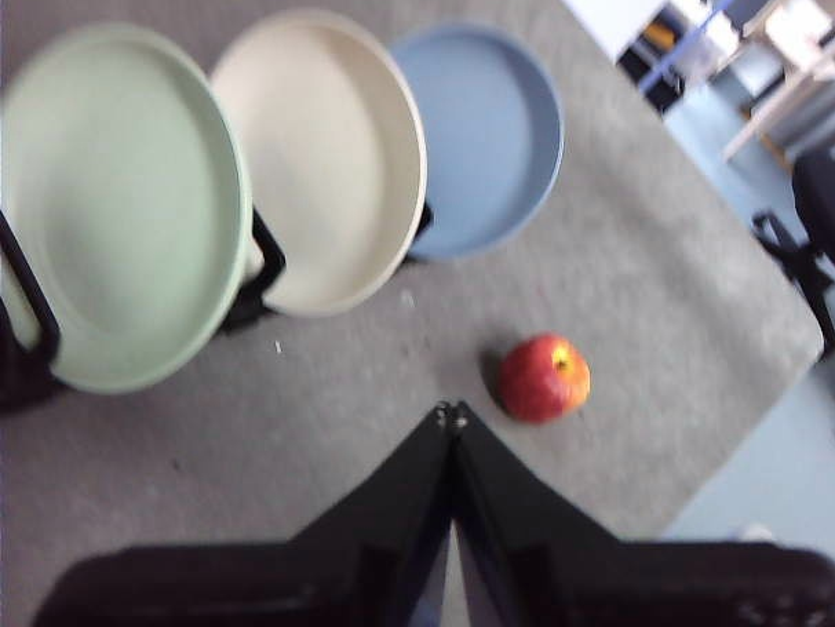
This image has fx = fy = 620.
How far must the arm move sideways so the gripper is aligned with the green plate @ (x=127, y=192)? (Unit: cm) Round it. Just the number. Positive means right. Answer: -19
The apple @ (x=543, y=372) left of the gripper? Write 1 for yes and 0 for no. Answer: 0
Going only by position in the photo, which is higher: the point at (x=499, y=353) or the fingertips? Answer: the point at (x=499, y=353)
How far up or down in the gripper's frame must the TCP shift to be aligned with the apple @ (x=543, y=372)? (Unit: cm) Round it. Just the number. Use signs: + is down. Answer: 16
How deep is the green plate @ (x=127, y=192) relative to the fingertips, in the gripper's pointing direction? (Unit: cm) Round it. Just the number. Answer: 26
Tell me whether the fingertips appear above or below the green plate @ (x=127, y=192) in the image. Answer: below
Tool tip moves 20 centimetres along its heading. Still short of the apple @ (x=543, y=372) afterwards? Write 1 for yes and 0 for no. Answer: 1
